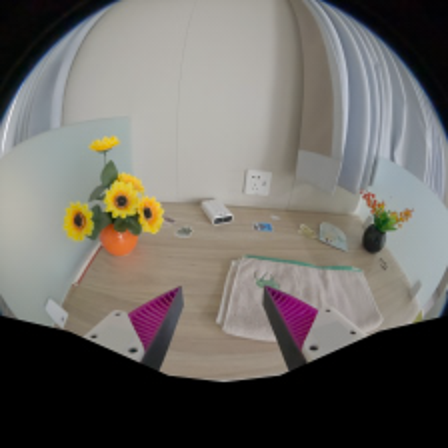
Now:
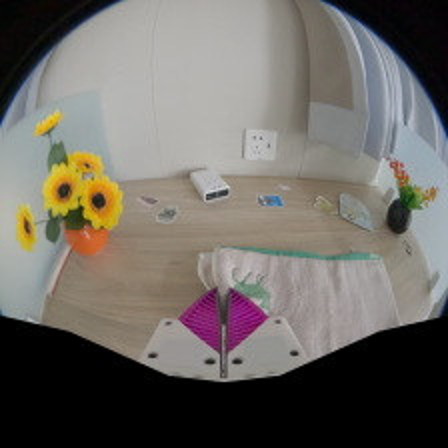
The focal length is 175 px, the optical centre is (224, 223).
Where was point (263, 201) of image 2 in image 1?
[257, 227]
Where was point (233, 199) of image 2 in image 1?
[234, 224]
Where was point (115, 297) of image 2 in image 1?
[144, 287]
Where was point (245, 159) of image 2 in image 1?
[244, 193]
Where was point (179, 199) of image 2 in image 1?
[192, 221]
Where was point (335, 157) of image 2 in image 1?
[318, 192]
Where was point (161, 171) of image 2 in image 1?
[176, 197]
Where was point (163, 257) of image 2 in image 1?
[183, 261]
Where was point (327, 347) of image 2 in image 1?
hidden
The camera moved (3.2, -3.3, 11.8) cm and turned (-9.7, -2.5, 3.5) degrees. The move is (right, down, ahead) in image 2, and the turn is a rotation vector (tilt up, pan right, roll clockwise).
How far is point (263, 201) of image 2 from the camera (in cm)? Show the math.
Same point in image 1: (257, 227)
Lens distortion: small
With the camera's turn undone = (257, 227) rotated by (9.7, 2.5, -3.5) degrees = (265, 195)
Disparity in y = 195 - 201 = -6 px, too small to triangulate
Depth ≈ 40.1 cm
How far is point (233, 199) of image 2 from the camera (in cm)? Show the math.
Same point in image 1: (234, 224)
Lens distortion: small
With the camera's turn undone = (234, 224) rotated by (9.7, 2.5, -3.5) degrees = (241, 193)
Disparity in x = 241 - 233 = 8 px, too small to triangulate
Depth ≈ 40.4 cm
